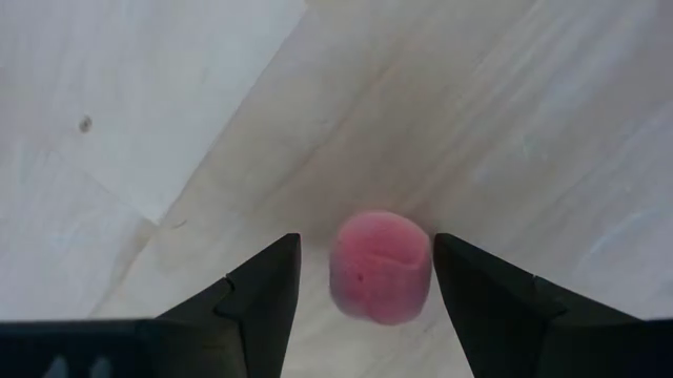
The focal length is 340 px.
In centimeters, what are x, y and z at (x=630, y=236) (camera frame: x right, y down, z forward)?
(9.1, 1.4, 10.5)

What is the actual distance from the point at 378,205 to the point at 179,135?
6.8 cm

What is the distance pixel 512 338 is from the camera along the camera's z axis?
0.07 meters

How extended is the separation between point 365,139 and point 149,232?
0.08m

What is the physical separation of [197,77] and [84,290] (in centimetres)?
9.6

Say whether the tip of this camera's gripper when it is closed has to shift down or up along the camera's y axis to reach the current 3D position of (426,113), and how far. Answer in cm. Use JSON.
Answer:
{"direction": "up", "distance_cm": 4.2}

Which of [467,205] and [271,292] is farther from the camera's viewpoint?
[467,205]

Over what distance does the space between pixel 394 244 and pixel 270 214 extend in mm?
44

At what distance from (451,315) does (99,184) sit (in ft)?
0.40

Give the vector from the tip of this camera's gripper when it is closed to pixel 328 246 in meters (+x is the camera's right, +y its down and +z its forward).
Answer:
(-0.014, -0.001, 0.006)

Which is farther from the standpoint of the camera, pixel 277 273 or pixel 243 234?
pixel 243 234

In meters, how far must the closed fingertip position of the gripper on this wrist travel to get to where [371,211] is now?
0.01

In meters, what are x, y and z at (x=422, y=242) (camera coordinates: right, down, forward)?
(0.024, 0.014, 0.098)

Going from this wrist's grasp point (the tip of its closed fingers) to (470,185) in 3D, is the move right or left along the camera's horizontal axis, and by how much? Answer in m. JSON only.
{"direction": "right", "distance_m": 0.031}

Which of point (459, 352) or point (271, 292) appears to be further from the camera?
point (459, 352)

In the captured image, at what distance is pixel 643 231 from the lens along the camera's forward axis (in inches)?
4.11

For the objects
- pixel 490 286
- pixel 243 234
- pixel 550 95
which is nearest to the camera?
pixel 490 286

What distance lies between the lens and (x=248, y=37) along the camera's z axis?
0.325ft

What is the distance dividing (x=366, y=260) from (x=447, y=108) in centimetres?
5.0

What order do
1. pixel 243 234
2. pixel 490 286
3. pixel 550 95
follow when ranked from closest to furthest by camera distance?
pixel 490 286, pixel 550 95, pixel 243 234

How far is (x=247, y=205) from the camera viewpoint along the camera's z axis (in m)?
0.11

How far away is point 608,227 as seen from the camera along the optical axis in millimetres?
105

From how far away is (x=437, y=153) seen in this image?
0.340ft

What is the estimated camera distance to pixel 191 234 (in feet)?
0.39

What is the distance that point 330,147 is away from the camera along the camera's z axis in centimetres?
10.6

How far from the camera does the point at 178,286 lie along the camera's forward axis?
12.6cm

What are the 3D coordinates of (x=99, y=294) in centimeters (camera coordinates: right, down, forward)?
(-9.3, 4.0, 13.1)
